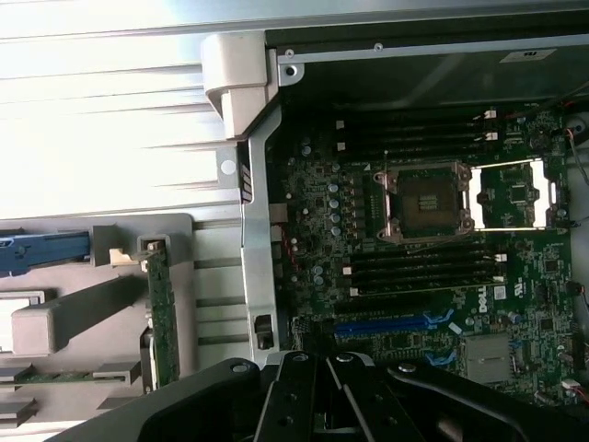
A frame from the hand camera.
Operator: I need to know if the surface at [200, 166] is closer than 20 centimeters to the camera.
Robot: no
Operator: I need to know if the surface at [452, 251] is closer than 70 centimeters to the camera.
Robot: yes
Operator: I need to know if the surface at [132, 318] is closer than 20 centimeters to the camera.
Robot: no
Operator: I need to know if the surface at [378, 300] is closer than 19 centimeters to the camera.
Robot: no
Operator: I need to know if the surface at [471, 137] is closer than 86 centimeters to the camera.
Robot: yes
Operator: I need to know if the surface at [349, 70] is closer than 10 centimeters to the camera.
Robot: no
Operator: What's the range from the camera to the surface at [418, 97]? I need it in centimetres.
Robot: 31.9 centimeters or so.
